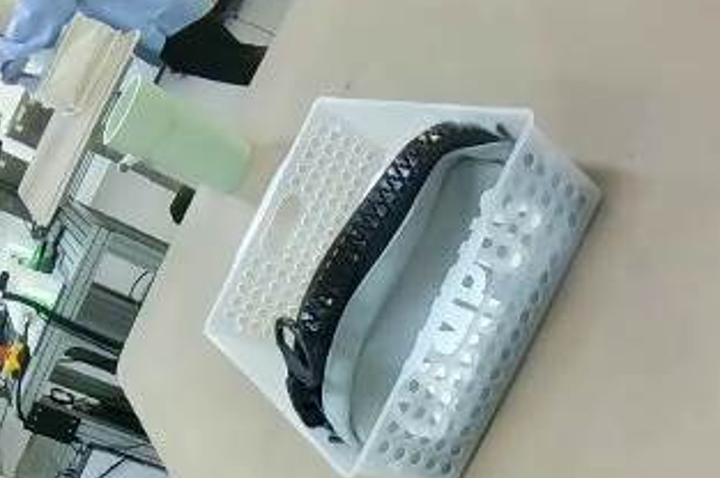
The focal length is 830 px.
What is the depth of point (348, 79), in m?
0.81
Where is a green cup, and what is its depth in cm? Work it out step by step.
Pixel: (155, 129)
Opposite edges: (161, 172), (196, 110)
Size in pixels = sqrt((196 - 161)^2 + (172 - 110)^2) = 71 px
Physical size: about 8.1 cm
Distance = focal length * physical size / size in pixels = 830 * 8.1 / 71 = 94.7 cm
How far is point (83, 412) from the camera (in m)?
2.18
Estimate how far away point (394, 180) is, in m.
0.44
